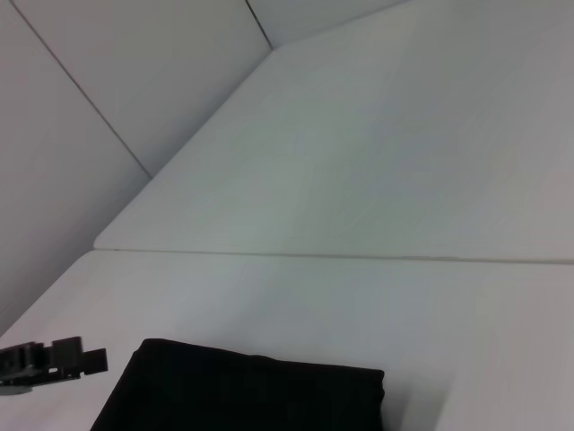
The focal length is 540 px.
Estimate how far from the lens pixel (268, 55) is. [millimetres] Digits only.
1159
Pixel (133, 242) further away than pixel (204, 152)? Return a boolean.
False
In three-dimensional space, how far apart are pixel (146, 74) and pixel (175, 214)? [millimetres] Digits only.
326
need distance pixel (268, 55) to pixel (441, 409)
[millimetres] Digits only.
955
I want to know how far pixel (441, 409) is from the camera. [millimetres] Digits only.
335
